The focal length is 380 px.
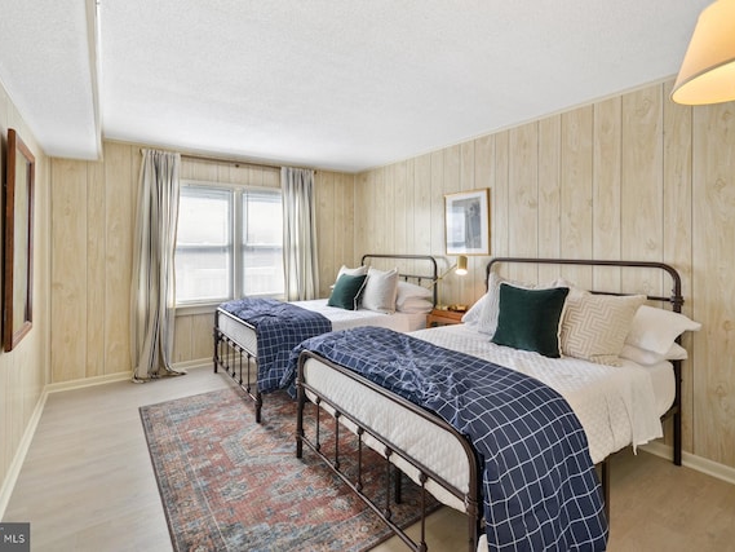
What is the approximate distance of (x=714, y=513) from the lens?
2040mm

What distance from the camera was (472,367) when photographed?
1884 millimetres

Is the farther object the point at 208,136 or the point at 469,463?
the point at 208,136

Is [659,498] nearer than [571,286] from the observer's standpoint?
Yes

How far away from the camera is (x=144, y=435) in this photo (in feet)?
8.93

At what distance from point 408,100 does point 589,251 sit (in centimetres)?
178

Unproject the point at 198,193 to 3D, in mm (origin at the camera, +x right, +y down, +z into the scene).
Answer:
(-1966, -958, 4308)

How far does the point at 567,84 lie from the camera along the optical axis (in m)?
2.61

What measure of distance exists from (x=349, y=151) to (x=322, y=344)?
8.74 ft

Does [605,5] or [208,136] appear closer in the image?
[605,5]

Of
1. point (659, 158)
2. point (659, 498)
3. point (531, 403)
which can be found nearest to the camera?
point (531, 403)

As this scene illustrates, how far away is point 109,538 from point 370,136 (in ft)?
11.4

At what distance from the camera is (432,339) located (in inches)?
108

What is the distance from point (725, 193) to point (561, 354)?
1.37m

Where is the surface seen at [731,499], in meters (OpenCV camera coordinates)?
(2.01, 1.23, 2.16)

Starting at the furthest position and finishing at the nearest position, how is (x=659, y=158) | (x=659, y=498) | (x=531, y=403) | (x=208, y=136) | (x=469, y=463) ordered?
1. (x=208, y=136)
2. (x=659, y=158)
3. (x=659, y=498)
4. (x=531, y=403)
5. (x=469, y=463)

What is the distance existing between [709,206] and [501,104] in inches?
58.7

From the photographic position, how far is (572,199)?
9.88ft

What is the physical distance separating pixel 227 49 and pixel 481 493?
2460 mm

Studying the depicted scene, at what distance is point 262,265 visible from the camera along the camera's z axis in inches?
188

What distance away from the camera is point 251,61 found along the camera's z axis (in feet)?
7.33

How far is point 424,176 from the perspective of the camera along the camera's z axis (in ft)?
14.2

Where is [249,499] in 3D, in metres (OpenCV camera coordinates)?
(-0.64, 1.22, 2.04)
